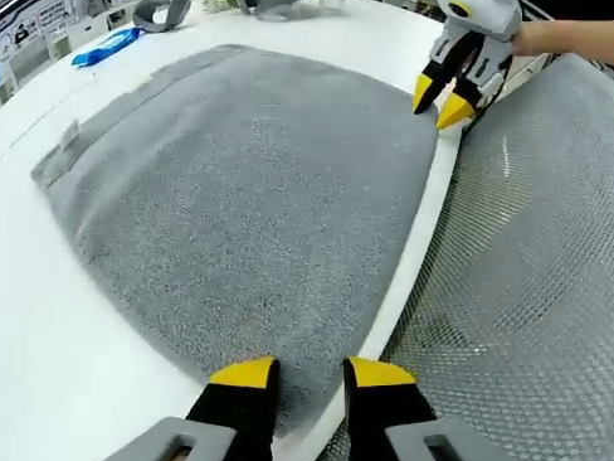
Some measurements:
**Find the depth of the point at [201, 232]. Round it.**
about 0.16m

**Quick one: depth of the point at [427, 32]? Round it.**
about 0.68m

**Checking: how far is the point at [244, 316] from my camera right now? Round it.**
about 0.13m

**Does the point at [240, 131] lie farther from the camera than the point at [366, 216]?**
yes

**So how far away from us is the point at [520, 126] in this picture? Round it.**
about 0.17m

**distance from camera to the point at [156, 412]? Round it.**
about 0.10m

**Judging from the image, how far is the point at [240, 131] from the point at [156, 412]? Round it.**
about 0.21m

